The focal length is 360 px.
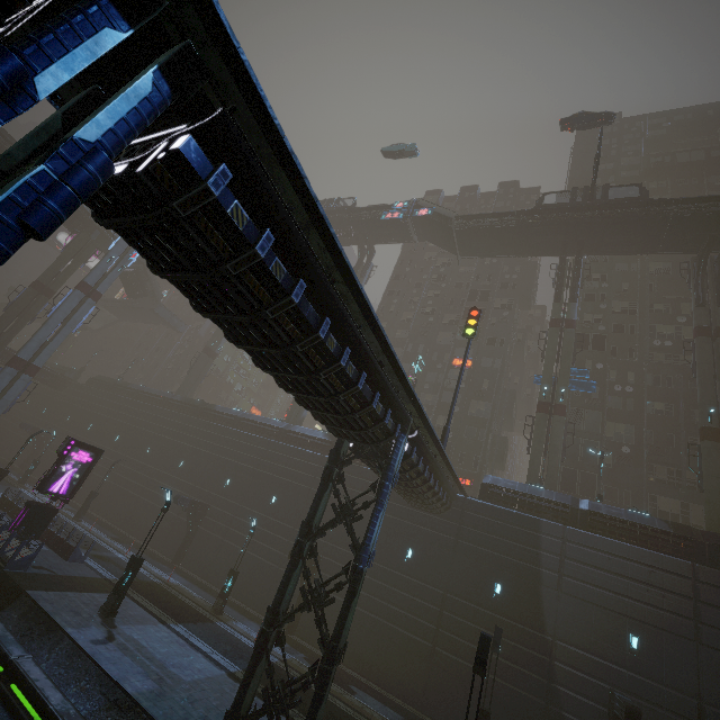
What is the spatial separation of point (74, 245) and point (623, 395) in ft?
208

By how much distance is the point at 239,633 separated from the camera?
20.6m

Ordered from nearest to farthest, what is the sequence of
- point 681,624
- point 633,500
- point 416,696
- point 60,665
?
point 60,665 → point 681,624 → point 416,696 → point 633,500

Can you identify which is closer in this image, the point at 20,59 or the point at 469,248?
the point at 20,59

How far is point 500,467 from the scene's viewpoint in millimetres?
40406

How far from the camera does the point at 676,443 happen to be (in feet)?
104

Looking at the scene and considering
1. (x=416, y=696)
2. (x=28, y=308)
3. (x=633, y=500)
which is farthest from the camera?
(x=28, y=308)

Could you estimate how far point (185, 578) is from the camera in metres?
26.8

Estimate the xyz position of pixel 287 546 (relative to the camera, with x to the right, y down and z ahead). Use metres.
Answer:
(-5.59, 14.34, 27.73)

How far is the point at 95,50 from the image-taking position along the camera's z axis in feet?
14.0

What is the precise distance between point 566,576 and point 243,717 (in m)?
18.2

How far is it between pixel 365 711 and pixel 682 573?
1787 centimetres

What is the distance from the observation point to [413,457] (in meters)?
16.1

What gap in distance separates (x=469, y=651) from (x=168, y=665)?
15812mm

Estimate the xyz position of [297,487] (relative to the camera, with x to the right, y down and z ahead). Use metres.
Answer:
(-5.18, 10.60, 29.88)

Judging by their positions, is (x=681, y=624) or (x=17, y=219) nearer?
(x=17, y=219)

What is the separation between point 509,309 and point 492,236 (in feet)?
37.6

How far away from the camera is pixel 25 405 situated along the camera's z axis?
53.1 metres

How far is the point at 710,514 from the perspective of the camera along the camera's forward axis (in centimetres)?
2325

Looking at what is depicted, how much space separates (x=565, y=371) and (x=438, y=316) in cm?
1889

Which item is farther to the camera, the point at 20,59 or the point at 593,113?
the point at 593,113

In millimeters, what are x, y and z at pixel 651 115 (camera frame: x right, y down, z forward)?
(44450, -37255, 54812)

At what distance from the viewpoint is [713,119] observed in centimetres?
5034
